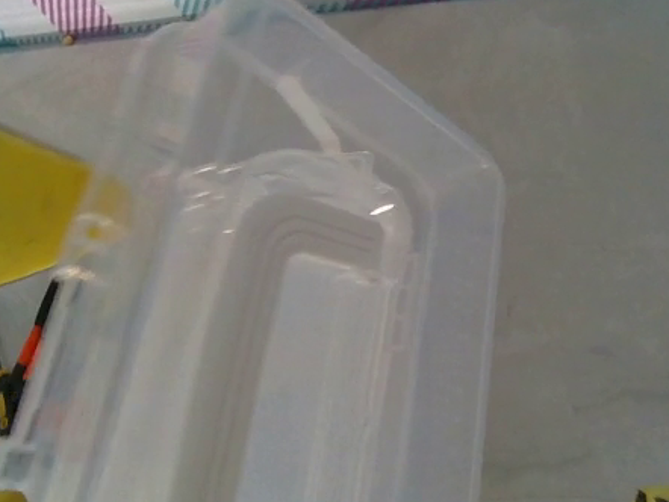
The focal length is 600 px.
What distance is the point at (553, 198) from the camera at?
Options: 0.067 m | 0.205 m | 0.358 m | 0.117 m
0.358 m
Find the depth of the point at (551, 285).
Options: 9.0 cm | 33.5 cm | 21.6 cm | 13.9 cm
33.5 cm
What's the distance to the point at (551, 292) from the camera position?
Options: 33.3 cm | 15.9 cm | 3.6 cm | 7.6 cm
33.3 cm
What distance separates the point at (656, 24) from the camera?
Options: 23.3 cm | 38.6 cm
38.6 cm
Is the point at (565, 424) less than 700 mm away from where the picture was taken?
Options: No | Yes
Yes
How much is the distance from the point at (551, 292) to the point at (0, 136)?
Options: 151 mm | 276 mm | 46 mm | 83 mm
276 mm
